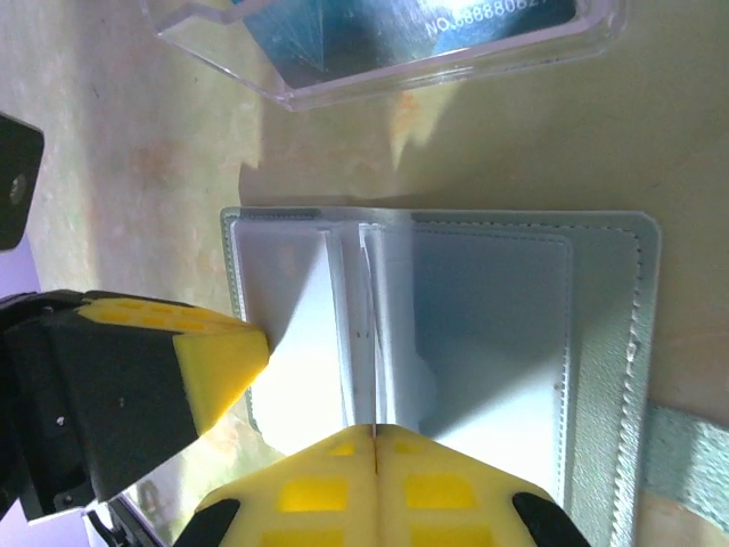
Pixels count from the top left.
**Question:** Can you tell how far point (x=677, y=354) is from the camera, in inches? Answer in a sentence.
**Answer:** From the viewpoint of this photo, point (x=677, y=354) is 3.6 inches away.

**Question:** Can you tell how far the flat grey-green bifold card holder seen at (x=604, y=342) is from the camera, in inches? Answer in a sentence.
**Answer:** From the viewpoint of this photo, the flat grey-green bifold card holder seen at (x=604, y=342) is 3.8 inches away.

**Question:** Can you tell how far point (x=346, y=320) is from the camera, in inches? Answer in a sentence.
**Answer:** From the viewpoint of this photo, point (x=346, y=320) is 5.6 inches away.

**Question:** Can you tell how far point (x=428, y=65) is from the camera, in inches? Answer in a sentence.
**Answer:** From the viewpoint of this photo, point (x=428, y=65) is 4.4 inches away.

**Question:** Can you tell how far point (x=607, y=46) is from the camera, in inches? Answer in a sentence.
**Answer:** From the viewpoint of this photo, point (x=607, y=46) is 3.5 inches away.

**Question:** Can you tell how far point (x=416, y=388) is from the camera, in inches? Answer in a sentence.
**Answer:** From the viewpoint of this photo, point (x=416, y=388) is 5.3 inches away.

